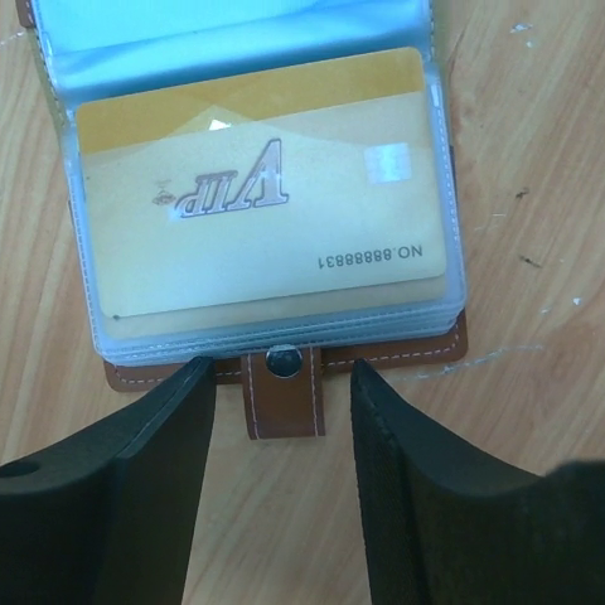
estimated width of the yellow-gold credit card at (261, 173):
6 cm
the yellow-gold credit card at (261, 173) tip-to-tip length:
8 cm
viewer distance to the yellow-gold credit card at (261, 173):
13 cm
